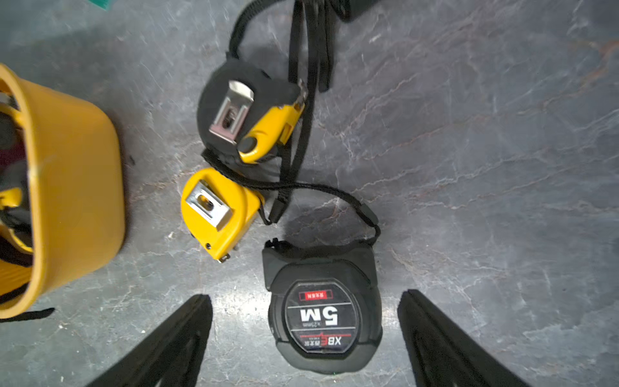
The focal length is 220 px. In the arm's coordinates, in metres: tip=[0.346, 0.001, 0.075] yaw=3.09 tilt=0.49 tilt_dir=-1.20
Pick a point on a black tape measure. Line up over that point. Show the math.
Black tape measure: at (325, 312)
Where the gripper would land: (317, 280)
Offset right in the picture: about 0.005 m
Offset up in the picture: about -0.017 m
Picture right, in the arm's axes = (cos(yaw), sin(yaw)) = (cos(3.09), sin(3.09)) = (-0.999, 0.052)
Picture up, in the arm's axes = (-sin(yaw), cos(yaw)) = (-0.052, -0.999)
Move = offset right * picture right + offset up * picture up = 0.005 * (-0.999, 0.052) + (-0.017) * (-0.052, -0.999) = (-0.004, 0.017) m
Target = tip + move = (0.346, 0.001) + (-0.004, 0.017) = (0.342, 0.018) m
Distance to move = sqrt((-0.004)^2 + 0.017^2) = 0.017 m
Lined up already (within 0.02 m)? 0.017 < 0.02, so yes
